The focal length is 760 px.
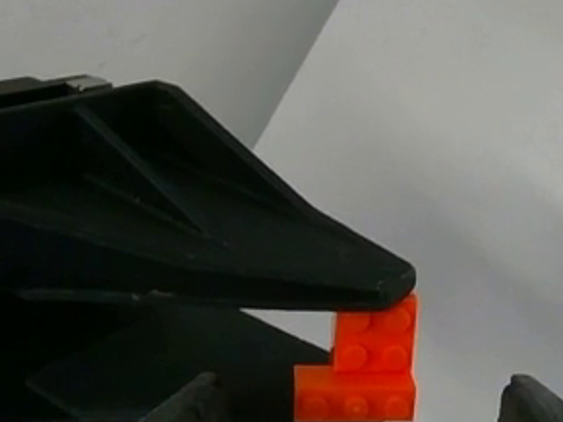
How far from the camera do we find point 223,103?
764mm

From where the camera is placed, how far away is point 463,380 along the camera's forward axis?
0.439 meters

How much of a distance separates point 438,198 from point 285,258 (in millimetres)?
371

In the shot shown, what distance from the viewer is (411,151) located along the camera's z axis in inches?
21.02

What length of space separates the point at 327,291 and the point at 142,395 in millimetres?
46

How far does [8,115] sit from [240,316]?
0.221ft

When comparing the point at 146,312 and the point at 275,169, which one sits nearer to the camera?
the point at 146,312

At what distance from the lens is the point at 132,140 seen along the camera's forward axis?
182 mm

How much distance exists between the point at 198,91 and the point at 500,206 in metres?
0.378

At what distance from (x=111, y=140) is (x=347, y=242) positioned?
5.4 cm

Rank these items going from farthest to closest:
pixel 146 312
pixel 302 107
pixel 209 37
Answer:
pixel 209 37
pixel 302 107
pixel 146 312

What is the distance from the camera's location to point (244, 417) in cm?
15.5

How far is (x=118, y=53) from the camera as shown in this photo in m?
0.703

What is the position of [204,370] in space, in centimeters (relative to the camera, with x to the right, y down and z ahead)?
(-1.6, 3.4, 16.5)

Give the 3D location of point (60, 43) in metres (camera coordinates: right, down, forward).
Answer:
(-0.184, -0.140, 0.680)

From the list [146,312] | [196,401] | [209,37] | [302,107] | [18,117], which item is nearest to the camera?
[196,401]

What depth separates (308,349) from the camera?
0.563 ft

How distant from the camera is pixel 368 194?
22.02 inches

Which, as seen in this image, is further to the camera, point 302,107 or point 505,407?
point 302,107

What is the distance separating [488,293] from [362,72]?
9.18 inches

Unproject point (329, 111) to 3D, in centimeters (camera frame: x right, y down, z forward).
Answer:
(4.0, -8.0, 62.8)

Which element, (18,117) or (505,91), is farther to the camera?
(505,91)

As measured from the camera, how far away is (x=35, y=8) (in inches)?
25.96
